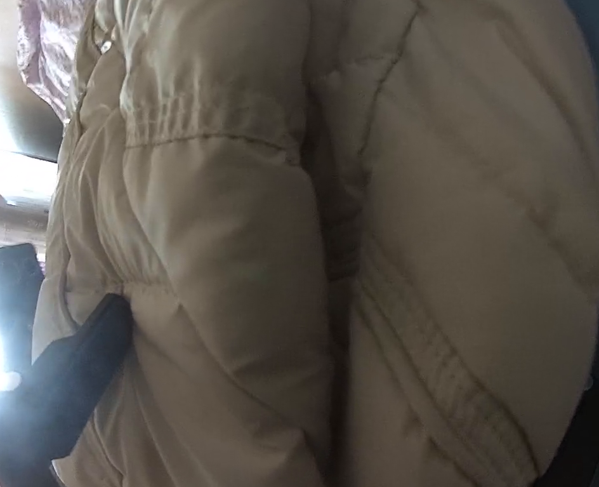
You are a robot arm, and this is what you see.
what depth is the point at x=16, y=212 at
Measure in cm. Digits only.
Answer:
276.4
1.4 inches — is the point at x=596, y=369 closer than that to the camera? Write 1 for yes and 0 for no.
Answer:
0
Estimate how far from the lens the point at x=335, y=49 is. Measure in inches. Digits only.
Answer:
3.7
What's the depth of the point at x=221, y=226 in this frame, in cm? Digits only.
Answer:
7.5
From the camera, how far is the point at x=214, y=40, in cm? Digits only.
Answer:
7.1
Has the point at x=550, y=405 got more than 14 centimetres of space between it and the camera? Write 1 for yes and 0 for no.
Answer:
0
